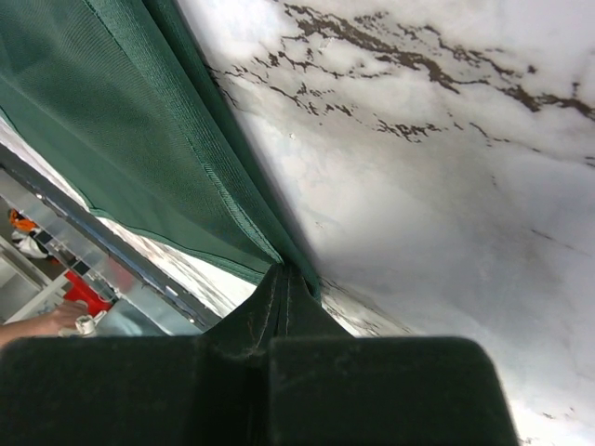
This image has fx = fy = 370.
**Question:** distance camera the surface at (124, 98)
**Answer:** 0.122 m.

**Question:** Answer this for the image: the surface at (185, 208) closer to the camera than the surface at (324, 244)? Return a boolean.
**Answer:** False

**Question:** How much distance separates the camera from the surface at (205, 269)?
**Answer:** 0.240 m.

**Question:** I need to know if the surface at (58, 73) is closer than 0.3 m to the camera. Return a boolean.
**Answer:** True

**Question:** Roughly how far is the surface at (202, 146) from the surface at (58, 73) in the actual scene?
**Answer:** 0.079 m.

**Question:** Estimate how far from the lens the surface at (202, 146) is.
**Answer:** 0.106 m.

**Question:** depth of the surface at (476, 206)
**Answer:** 0.075 m.

